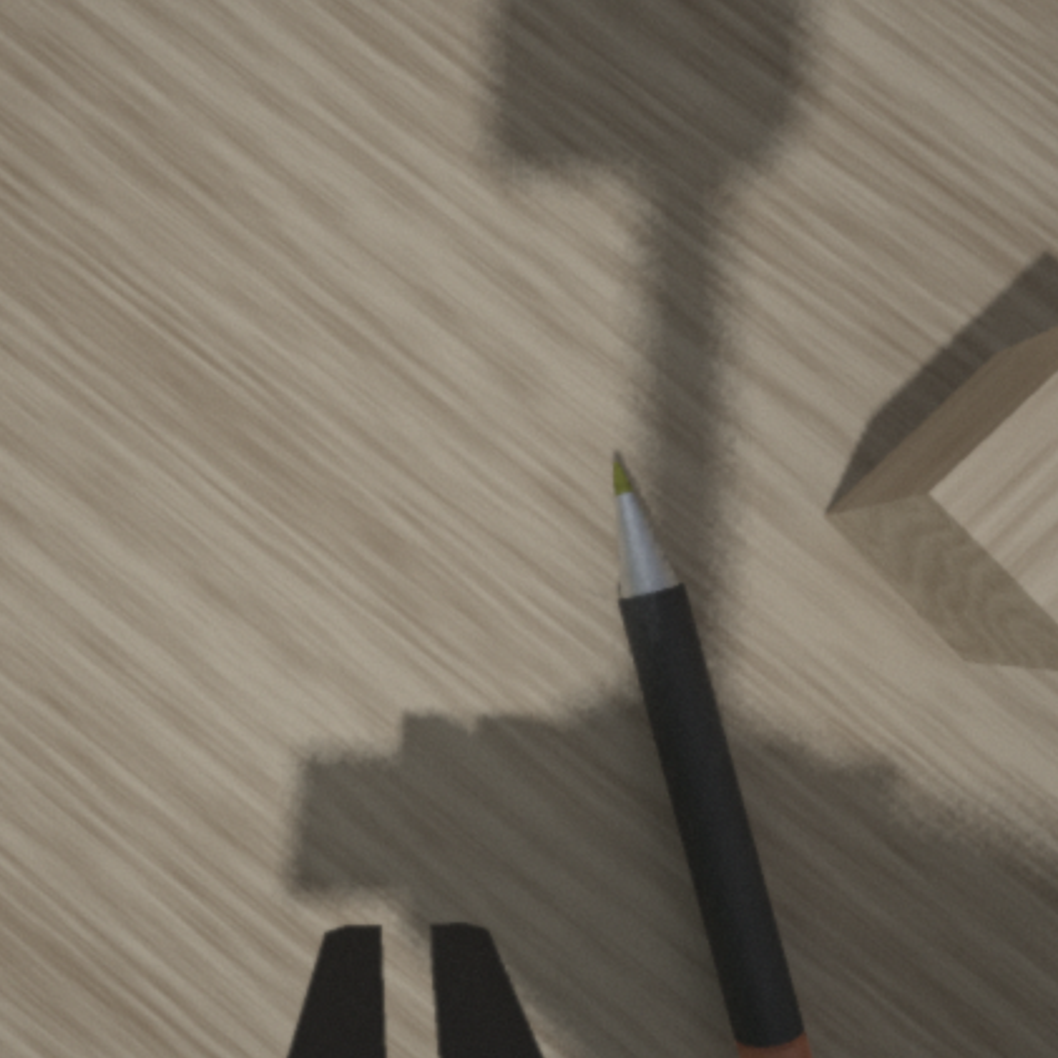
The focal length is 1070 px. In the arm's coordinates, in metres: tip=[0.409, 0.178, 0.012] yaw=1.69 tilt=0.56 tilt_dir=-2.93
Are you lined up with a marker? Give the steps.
Marker: at (712, 815)
Going straight down, the gripper lands at: (409, 848)
Offset right in the picture ≈ 0.050 m
Offset up in the picture ≈ 0.008 m
Picture right, in the arm's axes = (cos(yaw), sin(yaw)) = (cos(1.69), sin(1.69)) = (-0.119, 0.993)
Picture up, in the arm's axes = (-sin(yaw), cos(yaw)) = (-0.993, -0.119)
Move = offset right × picture right + offset up × picture up = 0.050 × (-0.119, 0.993) + 0.008 × (-0.993, -0.119) = (-0.014, 0.049) m
Goal = tip + move = (0.409, 0.178) + (-0.014, 0.049) = (0.395, 0.227) m
Distance to move = √((-0.014)² + 0.049²) = 0.051 m
Lined up (within 0.02 m)? 0.051 ≥ 0.02, so no
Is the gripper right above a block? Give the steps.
Block: at (1041, 498)
Going straight down, the gripper lands at: (409, 848)
Offset right in the picture ≈ 0.089 m
Offset up in the picture ≈ 0.057 m
Picture right, in the arm's axes = (cos(yaw), sin(yaw)) = (cos(1.69), sin(1.69)) = (-0.119, 0.993)
Picture up, in the arm's axes = (-sin(yaw), cos(yaw)) = (-0.993, -0.119)
Move = offset right × picture right + offset up × picture up = 0.089 × (-0.119, 0.993) + 0.057 × (-0.993, -0.119) = (-0.067, 0.082) m
Goal = tip + move = (0.409, 0.178) + (-0.067, 0.082) = (0.342, 0.260) m
Distance to move = √((-0.067)² + 0.082²) = 0.106 m
Lined up (within 0.02 m)? 0.106 ≥ 0.02, so no
